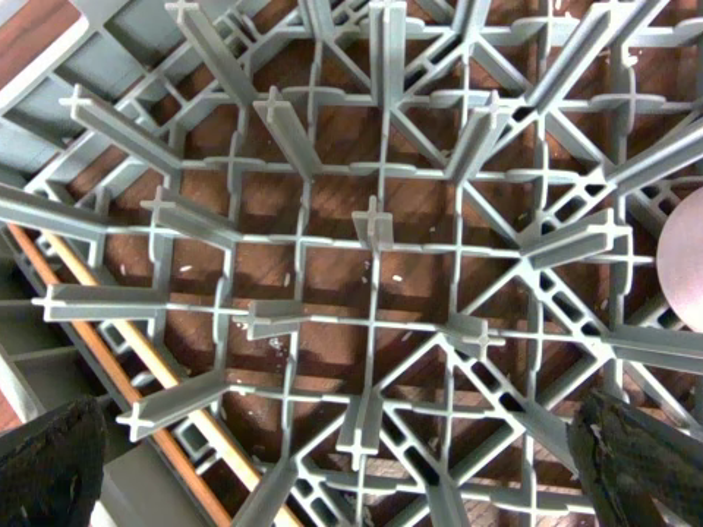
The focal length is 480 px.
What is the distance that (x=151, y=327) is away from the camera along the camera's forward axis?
239mm

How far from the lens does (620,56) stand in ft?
0.76

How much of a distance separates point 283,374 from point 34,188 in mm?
171

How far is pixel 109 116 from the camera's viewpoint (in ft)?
0.60

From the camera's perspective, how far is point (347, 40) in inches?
9.88

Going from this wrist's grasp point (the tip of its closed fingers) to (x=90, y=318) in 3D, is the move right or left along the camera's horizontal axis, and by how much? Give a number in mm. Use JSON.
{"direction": "left", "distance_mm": 101}

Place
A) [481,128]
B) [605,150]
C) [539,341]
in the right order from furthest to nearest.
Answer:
[605,150] → [539,341] → [481,128]

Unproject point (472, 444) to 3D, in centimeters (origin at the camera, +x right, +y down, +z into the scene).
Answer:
(5.9, 8.8, 23.4)

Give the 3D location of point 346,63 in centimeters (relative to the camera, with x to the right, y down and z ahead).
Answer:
(-0.3, -10.3, 24.4)

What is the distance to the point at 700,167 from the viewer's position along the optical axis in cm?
22.6

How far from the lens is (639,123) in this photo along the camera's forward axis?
0.24 m

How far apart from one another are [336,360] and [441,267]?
7.3cm

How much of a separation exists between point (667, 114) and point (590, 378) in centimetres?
13.3

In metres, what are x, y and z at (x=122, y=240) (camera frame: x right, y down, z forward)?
(-0.129, -0.013, 0.260)

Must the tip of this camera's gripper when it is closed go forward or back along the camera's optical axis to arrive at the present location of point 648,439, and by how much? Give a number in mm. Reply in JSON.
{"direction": "back", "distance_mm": 19}

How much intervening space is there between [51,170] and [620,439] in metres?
0.28

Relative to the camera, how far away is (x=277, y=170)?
0.25 meters

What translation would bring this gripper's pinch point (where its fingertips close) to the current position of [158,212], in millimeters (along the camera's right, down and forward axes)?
(-64, -52, 70)

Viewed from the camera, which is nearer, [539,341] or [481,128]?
[481,128]

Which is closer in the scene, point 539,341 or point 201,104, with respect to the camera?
point 539,341

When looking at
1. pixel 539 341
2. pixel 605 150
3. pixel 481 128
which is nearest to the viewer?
pixel 481 128

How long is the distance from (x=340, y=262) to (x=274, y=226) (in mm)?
41

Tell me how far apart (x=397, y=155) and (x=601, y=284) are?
0.12 metres

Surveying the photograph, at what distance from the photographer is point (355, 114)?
254 millimetres

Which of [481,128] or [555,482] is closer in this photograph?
[481,128]

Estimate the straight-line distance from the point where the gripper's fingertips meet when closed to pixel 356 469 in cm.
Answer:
13.0

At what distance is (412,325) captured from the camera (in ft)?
0.74
